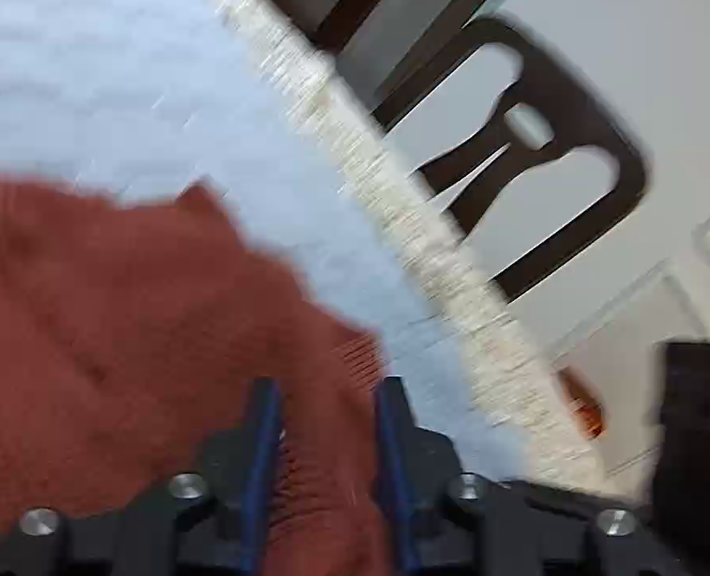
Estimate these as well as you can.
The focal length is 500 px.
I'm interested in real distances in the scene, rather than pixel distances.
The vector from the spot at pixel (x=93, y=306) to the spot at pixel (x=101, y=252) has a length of 0.02 meters.
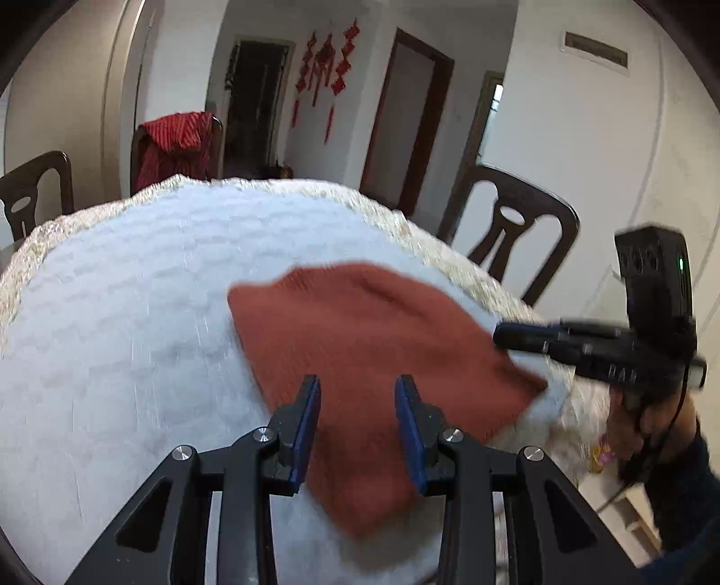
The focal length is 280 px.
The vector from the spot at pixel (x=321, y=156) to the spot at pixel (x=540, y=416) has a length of 2.82 meters.
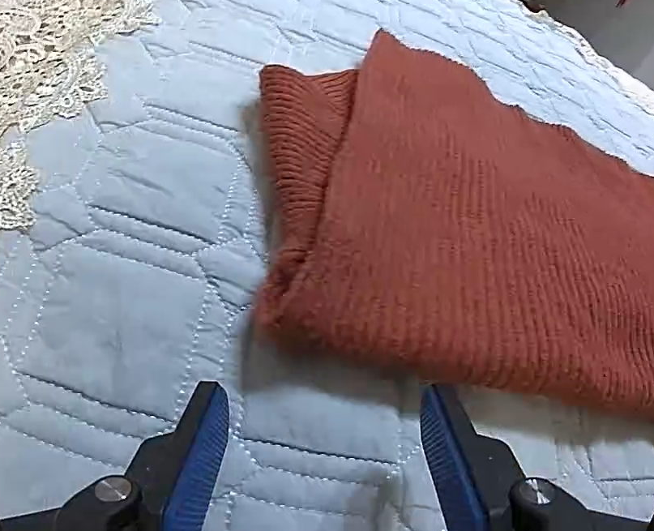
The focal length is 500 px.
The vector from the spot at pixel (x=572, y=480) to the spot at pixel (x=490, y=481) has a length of 0.09 meters.
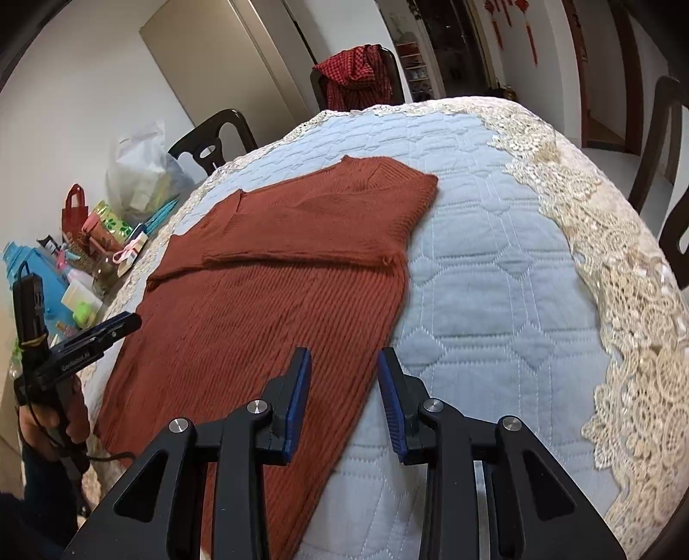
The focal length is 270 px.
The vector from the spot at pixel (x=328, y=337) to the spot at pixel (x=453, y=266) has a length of 0.09 meters.
